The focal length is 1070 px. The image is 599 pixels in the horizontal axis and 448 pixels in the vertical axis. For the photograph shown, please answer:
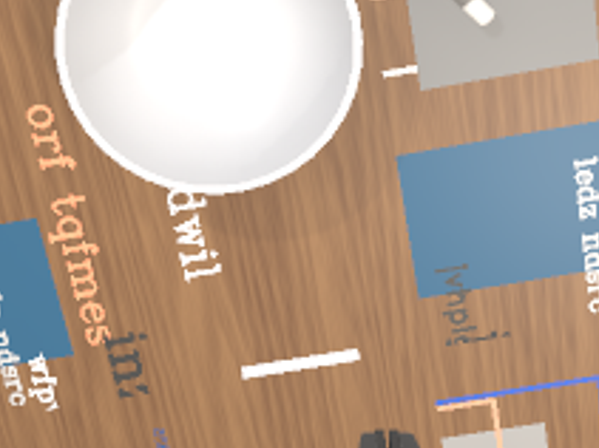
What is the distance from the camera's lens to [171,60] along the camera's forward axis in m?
0.40

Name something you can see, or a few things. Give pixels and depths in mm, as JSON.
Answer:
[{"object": "bowl", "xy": [208, 43], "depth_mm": 393}]

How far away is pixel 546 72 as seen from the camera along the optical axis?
403 mm

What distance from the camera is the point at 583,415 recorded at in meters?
0.46

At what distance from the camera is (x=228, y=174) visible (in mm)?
391

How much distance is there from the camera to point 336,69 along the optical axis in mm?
381
